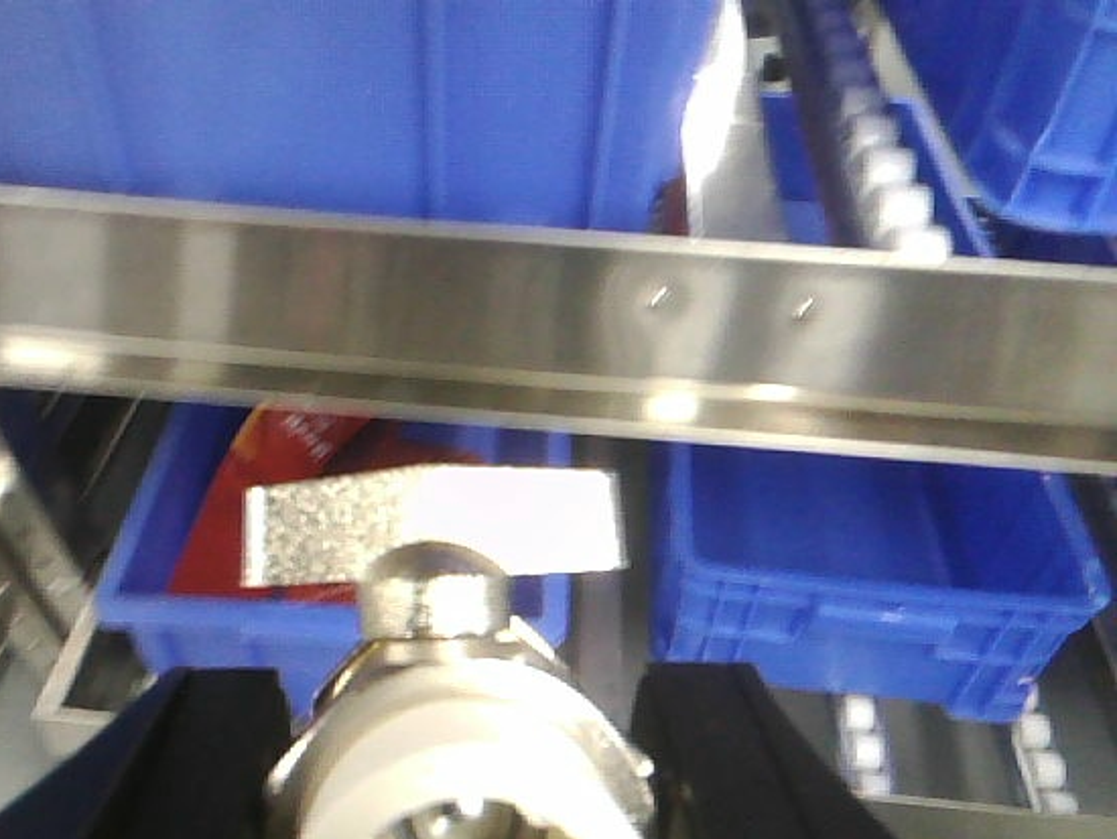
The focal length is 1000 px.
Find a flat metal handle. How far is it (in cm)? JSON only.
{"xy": [433, 523], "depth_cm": 11.7}
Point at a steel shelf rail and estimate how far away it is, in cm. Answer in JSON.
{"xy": [468, 307], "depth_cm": 43.1}
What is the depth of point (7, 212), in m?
0.431
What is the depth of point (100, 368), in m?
0.477
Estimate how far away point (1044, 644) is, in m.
0.824
